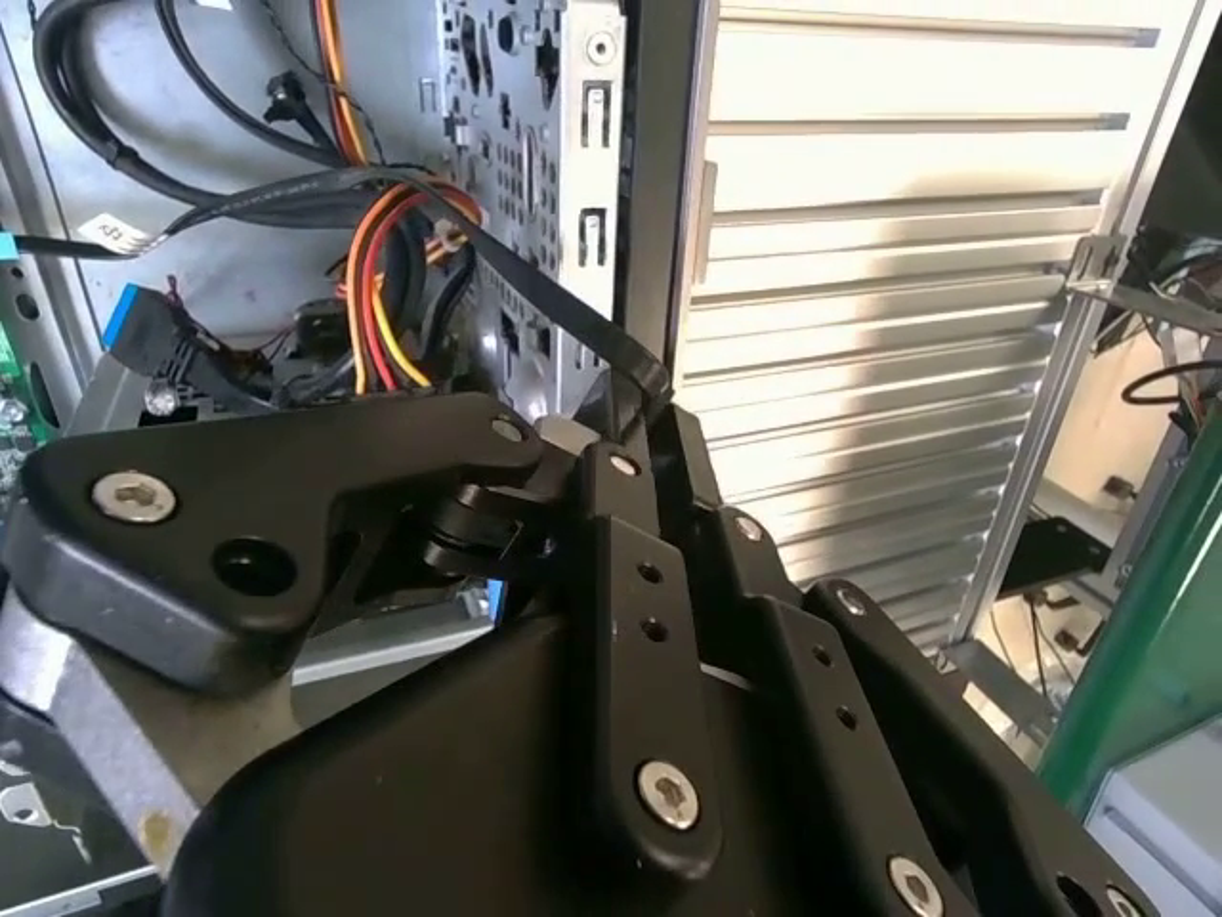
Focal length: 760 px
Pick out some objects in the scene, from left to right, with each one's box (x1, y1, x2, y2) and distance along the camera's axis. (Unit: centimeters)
1. black cable bundle: [17, 0, 475, 407]; 22.6 cm
2. red and yellow wire: [313, 0, 369, 164]; 22.1 cm
3. red and yellow wire: [344, 183, 479, 395]; 15.9 cm
4. silver ribbed metal panel: [680, 0, 1197, 650]; 38.1 cm
5. green translucent panel: [1041, 420, 1222, 816]; 38.5 cm

